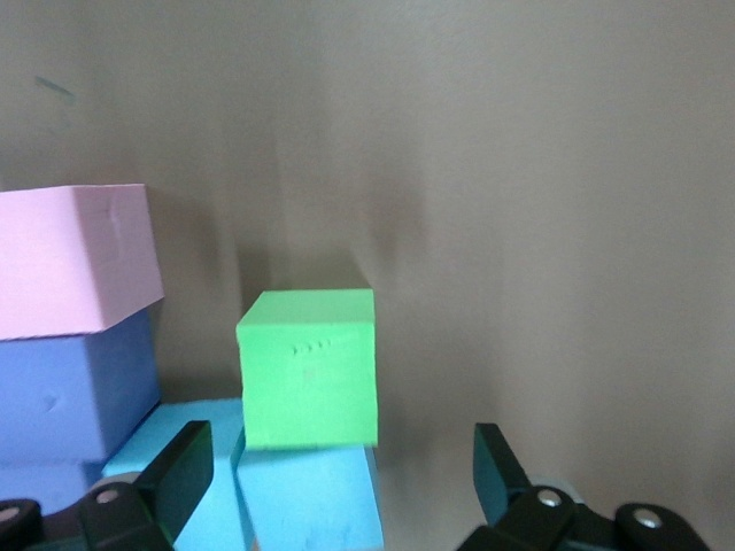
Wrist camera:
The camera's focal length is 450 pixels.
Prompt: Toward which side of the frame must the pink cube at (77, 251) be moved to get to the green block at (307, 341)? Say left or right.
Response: Right.

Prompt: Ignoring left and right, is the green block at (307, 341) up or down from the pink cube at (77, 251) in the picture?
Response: Down.

